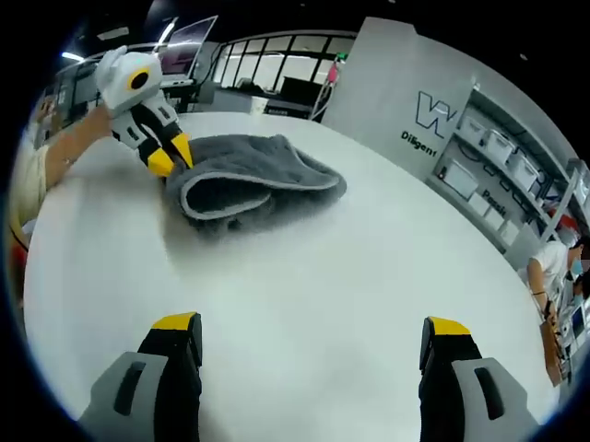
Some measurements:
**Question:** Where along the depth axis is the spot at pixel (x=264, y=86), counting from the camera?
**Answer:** Maybe 354.4 centimetres.

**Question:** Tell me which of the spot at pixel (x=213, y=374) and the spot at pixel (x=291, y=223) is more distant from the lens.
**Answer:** Looks like the spot at pixel (x=291, y=223).

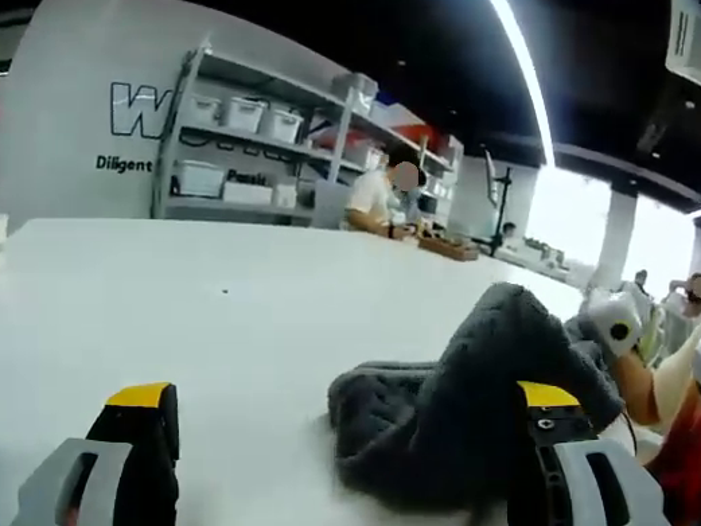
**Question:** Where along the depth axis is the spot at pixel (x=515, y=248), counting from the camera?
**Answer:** Maybe 330.0 centimetres.

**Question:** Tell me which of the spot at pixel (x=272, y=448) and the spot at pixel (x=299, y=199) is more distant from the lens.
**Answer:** Looks like the spot at pixel (x=299, y=199).

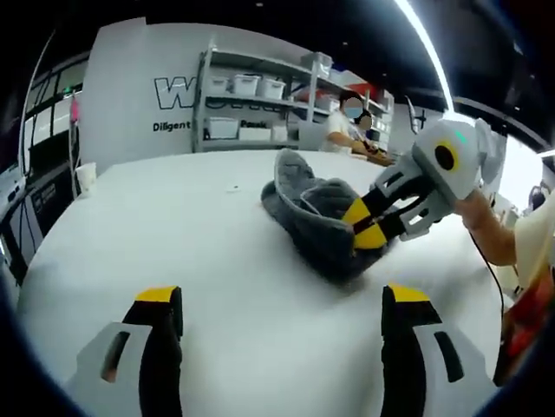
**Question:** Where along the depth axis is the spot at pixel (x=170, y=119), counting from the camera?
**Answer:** Maybe 189.5 centimetres.

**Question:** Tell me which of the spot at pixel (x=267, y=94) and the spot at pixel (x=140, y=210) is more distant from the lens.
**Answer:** Looks like the spot at pixel (x=267, y=94).

